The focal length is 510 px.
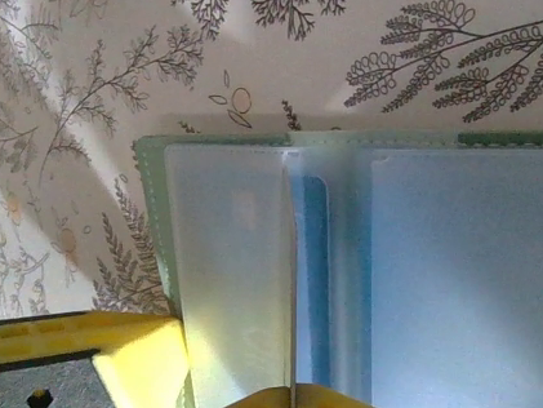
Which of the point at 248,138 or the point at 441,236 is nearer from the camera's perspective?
the point at 441,236

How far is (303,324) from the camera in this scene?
129 mm

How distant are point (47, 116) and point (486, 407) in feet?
0.669

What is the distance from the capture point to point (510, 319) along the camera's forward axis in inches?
3.71

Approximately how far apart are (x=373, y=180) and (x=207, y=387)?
0.315 feet

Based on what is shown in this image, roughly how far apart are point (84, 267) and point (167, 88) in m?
0.098

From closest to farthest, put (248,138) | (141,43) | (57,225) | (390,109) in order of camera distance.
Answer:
(390,109)
(248,138)
(141,43)
(57,225)

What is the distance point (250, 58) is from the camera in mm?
139

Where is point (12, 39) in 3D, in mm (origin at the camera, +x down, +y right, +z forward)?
(-75, -118, 234)

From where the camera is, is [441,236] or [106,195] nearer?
[441,236]

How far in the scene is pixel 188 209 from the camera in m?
0.157

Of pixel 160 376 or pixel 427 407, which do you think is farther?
pixel 160 376

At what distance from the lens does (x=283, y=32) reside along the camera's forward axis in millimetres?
131

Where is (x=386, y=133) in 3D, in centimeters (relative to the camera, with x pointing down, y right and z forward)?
(-1.6, 2.6, 11.5)

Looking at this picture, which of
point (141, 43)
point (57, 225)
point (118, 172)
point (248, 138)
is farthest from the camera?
point (57, 225)

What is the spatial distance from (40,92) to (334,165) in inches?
6.35

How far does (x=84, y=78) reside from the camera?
198mm

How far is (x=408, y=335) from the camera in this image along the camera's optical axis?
110mm

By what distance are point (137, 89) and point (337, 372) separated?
115mm

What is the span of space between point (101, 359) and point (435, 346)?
8.8 cm

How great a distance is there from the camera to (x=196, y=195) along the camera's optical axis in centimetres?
15.3

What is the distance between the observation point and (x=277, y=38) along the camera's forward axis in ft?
0.433

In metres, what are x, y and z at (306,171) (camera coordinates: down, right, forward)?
(-0.008, 0.009, 0.123)
